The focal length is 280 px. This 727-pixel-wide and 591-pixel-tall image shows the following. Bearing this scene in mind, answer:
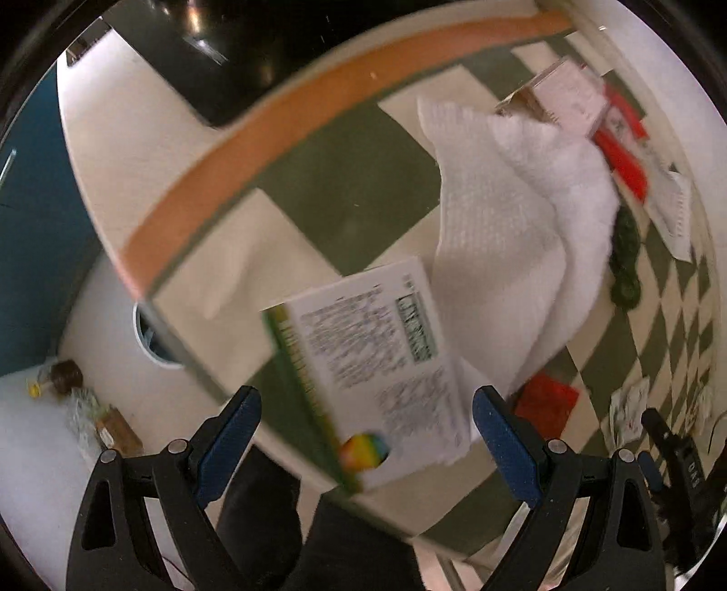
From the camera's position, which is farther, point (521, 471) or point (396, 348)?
point (396, 348)

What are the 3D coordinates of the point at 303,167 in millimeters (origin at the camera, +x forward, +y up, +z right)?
(117, 68, -28)

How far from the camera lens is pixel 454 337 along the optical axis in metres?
0.121

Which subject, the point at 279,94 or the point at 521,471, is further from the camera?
the point at 279,94

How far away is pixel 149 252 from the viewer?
11.0cm

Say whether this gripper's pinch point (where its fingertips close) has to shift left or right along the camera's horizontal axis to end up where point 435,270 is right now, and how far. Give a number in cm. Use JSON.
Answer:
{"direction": "right", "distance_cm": 3.4}

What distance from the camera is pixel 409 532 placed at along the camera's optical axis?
0.458 feet

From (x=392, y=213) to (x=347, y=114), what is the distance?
6.1cm

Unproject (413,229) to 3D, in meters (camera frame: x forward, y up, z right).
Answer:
(0.125, 0.038, 0.024)

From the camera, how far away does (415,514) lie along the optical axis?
5.45 inches

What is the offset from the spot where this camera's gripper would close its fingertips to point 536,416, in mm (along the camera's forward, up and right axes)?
(10, -32, 111)

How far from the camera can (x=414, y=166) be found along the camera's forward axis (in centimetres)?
12.3

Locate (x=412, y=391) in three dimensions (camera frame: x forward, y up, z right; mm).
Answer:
(110, -33, 21)

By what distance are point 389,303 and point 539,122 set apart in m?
0.156

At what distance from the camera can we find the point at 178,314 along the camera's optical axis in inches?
4.52

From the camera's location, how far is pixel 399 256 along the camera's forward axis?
125mm

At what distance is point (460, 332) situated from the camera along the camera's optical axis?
122 mm

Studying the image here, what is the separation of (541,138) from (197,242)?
19.7 cm

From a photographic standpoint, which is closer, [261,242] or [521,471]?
[521,471]

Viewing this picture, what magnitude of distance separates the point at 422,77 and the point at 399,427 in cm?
19.2

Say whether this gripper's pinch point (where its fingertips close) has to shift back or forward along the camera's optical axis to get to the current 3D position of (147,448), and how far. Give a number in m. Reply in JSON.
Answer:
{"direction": "forward", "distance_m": 0.657}

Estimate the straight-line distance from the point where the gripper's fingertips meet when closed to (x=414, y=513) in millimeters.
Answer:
100

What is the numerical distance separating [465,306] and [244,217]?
0.366 ft

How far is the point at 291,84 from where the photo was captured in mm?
111

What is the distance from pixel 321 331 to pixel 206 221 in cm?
7.9
